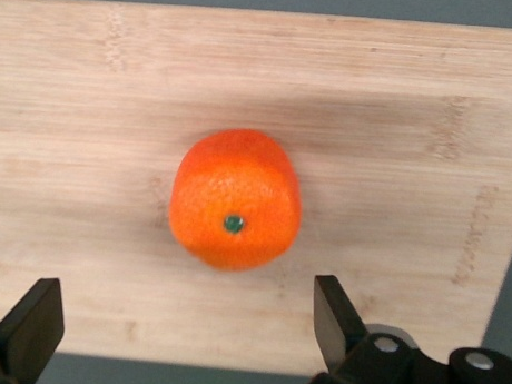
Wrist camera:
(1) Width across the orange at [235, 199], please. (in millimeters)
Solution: 62 mm
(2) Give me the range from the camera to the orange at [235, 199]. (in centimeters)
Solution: 19.7 cm
